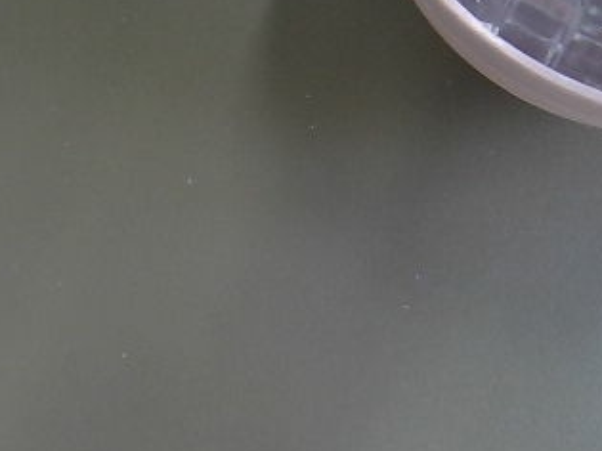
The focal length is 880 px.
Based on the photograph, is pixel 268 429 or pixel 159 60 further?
pixel 159 60

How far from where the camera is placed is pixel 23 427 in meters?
0.316

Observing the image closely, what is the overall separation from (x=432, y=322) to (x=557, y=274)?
0.157 ft

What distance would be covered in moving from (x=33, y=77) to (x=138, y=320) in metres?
0.100

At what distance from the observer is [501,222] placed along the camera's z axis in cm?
32.5

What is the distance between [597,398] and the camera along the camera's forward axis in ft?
1.028

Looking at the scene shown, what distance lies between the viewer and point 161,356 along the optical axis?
319 millimetres

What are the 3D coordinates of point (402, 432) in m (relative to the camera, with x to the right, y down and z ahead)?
(0.036, 0.074, 0.313)

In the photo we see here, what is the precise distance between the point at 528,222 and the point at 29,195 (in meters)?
0.184

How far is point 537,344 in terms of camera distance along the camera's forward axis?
317mm

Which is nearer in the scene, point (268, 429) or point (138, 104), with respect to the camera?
point (268, 429)

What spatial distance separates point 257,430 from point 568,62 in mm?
162

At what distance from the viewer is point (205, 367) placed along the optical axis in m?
0.318

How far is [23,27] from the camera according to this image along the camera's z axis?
34.0 centimetres

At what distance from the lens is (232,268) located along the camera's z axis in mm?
324

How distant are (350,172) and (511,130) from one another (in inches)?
2.38

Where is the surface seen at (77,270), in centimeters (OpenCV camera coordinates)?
(-8.3, 1.7, 32.5)

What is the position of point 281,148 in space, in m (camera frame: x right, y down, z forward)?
(-0.007, -0.028, 0.331)

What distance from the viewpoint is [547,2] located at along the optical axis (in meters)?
0.286

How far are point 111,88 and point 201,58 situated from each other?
0.036 meters
